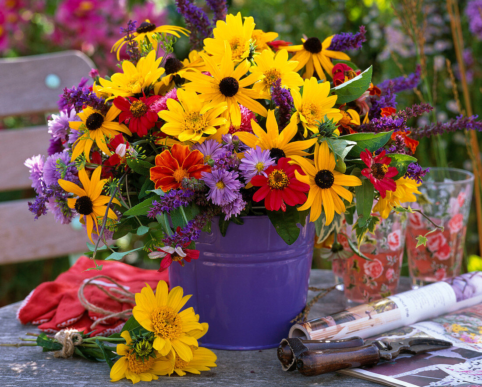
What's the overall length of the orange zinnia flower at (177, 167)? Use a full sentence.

Based on the photo, the length of the orange zinnia flower at (177, 167) is estimated at 5.6 cm.

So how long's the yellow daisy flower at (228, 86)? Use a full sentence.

The actual length of the yellow daisy flower at (228, 86) is close to 8.9 cm.

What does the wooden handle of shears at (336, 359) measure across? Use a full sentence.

The real width of the wooden handle of shears at (336, 359) is roughly 2.1 cm.

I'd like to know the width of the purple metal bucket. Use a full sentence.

From the image, the width of the purple metal bucket is estimated at 14.4 cm.

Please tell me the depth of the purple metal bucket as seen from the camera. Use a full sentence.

Measured from the camera, the purple metal bucket is 82.5 cm away.

